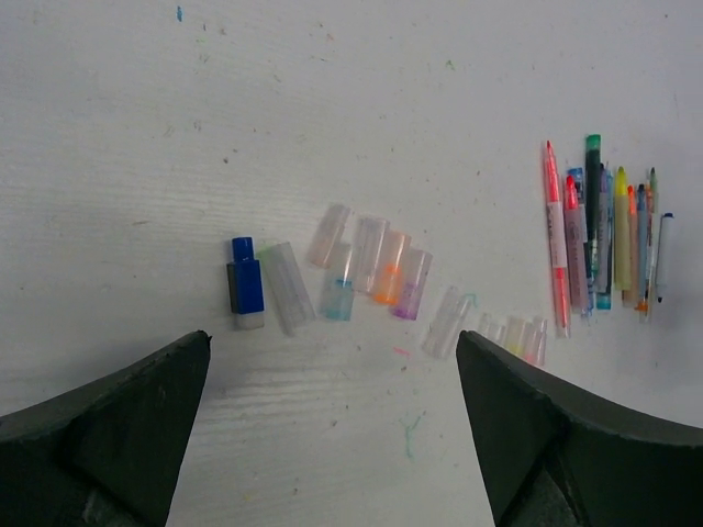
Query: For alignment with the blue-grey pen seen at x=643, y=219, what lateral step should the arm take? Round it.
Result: That's 26 cm right.
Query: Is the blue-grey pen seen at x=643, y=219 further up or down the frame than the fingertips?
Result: In the frame, the blue-grey pen seen at x=643, y=219 appears further up.
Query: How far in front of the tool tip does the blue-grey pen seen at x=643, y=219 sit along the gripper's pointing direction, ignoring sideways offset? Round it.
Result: I'd say 20 cm.
